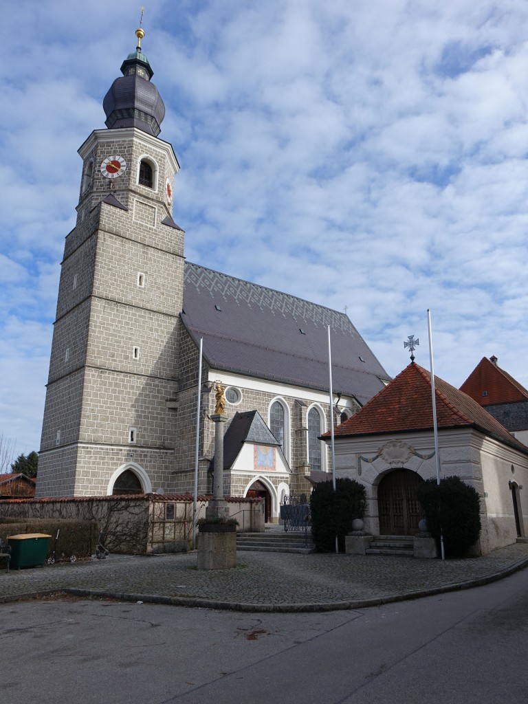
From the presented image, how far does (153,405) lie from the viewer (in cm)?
2662

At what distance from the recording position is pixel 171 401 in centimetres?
2723

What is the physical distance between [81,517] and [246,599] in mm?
10983

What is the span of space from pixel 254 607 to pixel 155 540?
895 centimetres

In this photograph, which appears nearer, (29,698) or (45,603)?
(29,698)

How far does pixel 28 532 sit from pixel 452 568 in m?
9.65

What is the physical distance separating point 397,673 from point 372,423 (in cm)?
1221

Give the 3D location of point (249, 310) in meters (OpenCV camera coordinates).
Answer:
(-0.87, -2.44, 33.59)

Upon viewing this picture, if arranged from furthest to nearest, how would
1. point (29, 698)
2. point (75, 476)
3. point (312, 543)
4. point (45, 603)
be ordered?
point (75, 476)
point (312, 543)
point (45, 603)
point (29, 698)

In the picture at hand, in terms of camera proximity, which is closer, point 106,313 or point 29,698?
point 29,698

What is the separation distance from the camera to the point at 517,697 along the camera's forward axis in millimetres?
4254

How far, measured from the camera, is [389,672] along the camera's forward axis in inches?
194

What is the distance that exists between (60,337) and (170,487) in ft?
29.6

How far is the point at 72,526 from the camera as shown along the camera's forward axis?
47.6 feet

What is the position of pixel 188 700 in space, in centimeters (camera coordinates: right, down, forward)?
(-57, 266, 437)

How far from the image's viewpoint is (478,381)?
42000mm

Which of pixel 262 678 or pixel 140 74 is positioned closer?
pixel 262 678

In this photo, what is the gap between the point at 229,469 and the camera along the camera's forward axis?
79.6 feet

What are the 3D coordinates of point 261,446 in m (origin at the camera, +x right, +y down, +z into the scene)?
(-0.11, 4.19, 25.44)

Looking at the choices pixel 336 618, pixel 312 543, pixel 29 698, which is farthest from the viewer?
pixel 312 543

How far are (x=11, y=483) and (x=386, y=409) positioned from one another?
104ft

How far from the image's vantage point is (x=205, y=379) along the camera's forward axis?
25.9 meters

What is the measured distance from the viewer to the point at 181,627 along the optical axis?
7004 millimetres
